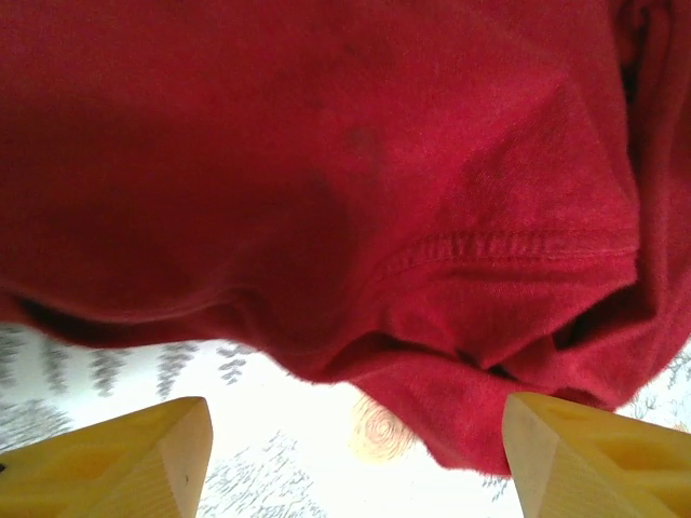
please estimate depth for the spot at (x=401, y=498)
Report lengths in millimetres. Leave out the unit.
186

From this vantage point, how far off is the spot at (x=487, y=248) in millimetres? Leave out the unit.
127

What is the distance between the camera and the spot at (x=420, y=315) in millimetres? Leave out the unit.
137

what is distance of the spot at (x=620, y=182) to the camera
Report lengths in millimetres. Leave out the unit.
127

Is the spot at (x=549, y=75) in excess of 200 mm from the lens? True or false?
false

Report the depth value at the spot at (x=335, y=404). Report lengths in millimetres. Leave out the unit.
169

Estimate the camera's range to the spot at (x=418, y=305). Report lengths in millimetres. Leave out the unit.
136

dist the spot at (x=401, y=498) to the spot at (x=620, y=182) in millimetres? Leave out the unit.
155

